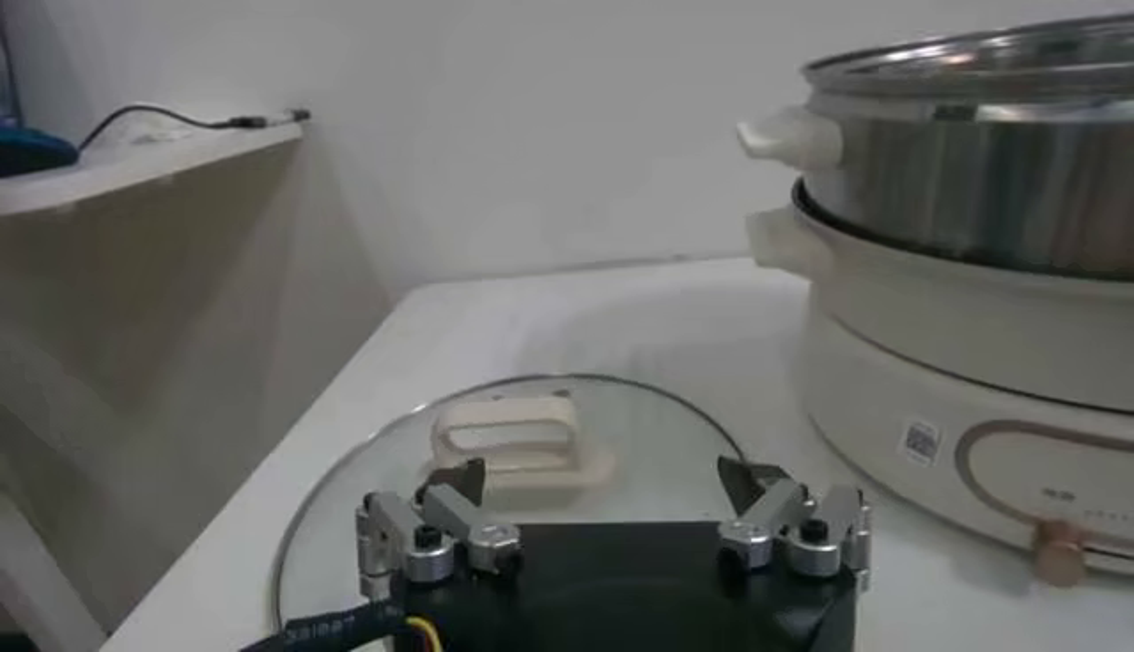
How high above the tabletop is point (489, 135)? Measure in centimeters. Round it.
17 cm.
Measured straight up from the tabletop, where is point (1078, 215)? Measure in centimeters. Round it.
17 cm.
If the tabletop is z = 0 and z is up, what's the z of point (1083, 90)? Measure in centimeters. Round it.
21 cm.
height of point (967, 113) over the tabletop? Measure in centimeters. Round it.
21 cm.
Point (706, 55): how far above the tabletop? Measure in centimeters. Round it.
22 cm.
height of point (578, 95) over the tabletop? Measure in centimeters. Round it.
20 cm.
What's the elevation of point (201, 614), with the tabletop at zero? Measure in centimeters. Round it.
0 cm.
